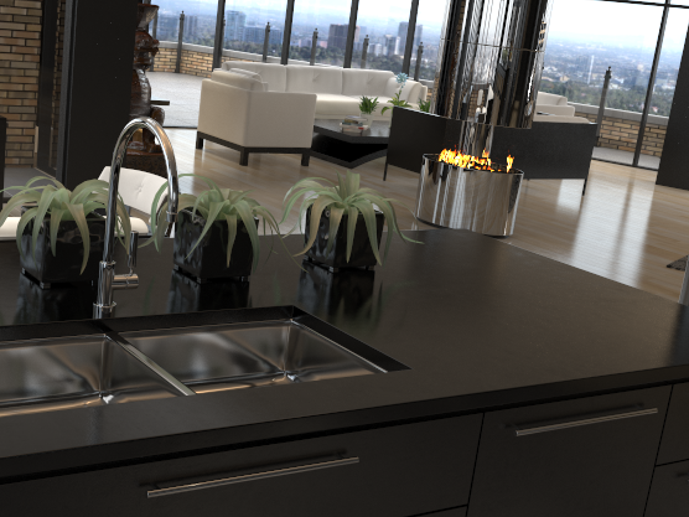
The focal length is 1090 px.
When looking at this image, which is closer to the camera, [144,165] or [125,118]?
[125,118]

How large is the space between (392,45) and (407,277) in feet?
40.4

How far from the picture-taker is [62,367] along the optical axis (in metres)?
2.14

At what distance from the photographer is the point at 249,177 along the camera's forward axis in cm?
1032

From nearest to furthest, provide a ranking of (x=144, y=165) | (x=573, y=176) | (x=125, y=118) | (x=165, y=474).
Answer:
1. (x=165, y=474)
2. (x=125, y=118)
3. (x=144, y=165)
4. (x=573, y=176)

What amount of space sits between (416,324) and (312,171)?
28.8ft

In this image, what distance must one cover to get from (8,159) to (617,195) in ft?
22.1

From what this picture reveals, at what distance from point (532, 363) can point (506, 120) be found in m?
6.60

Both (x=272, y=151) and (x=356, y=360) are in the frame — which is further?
(x=272, y=151)

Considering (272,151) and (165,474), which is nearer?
(165,474)

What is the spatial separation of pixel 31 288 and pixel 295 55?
11919 mm

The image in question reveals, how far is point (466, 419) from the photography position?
2040 mm

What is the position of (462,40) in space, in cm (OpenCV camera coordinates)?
(91, -170, 871)

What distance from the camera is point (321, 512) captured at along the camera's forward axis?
189 cm

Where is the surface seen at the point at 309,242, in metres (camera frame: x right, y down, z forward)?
(-0.09, -0.04, 2.69)

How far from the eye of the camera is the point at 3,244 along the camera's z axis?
2629 millimetres

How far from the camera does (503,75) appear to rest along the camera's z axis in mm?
8592

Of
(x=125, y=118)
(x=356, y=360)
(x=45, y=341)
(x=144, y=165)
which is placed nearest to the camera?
(x=45, y=341)

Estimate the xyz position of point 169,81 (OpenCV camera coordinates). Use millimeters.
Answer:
(-2091, -2113, 12969)

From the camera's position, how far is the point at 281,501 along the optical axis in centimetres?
183

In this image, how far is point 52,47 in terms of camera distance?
26.1 ft

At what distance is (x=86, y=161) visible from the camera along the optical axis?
822 cm

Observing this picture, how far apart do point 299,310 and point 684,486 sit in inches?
37.3
